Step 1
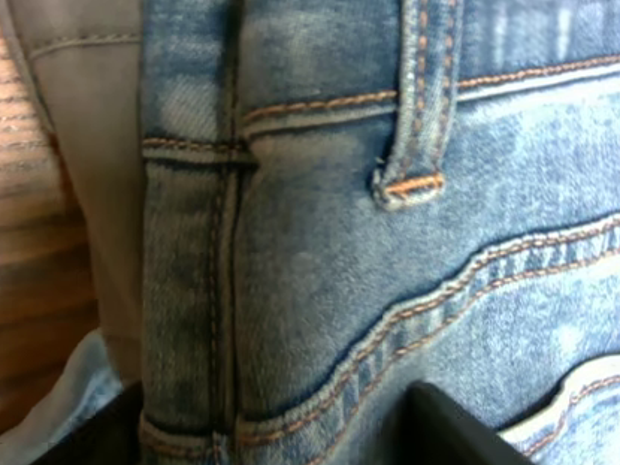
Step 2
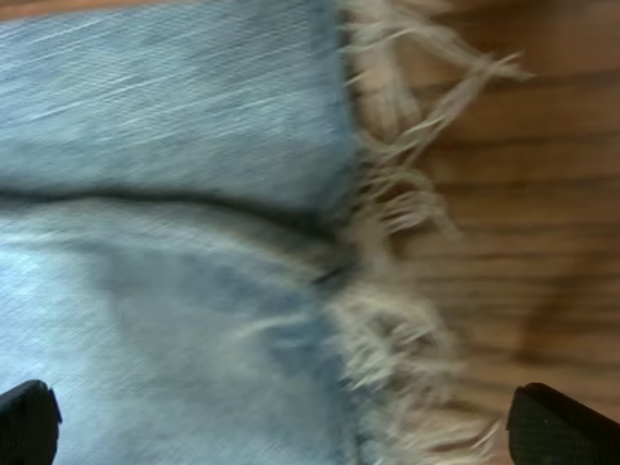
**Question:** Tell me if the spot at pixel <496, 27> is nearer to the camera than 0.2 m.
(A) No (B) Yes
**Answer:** (B)

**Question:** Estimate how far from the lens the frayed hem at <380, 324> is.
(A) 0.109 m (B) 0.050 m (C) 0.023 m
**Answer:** (A)

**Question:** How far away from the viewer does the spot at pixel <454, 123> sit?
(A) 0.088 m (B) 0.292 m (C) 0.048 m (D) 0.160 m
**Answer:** (A)

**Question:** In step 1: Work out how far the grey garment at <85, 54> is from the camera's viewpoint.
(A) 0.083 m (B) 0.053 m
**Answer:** (A)

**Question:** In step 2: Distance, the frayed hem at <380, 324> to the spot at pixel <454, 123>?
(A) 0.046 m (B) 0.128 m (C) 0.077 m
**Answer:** (A)

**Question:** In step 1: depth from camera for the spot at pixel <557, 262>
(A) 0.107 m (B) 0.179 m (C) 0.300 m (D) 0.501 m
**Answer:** (A)

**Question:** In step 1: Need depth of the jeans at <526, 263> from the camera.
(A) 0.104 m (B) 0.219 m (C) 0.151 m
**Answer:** (A)

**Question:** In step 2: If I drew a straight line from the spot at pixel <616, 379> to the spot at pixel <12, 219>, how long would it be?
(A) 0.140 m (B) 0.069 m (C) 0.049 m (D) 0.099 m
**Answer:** (A)

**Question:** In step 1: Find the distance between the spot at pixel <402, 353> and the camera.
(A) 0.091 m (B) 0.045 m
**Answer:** (A)

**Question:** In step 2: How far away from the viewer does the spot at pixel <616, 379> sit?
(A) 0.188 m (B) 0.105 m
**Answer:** (B)

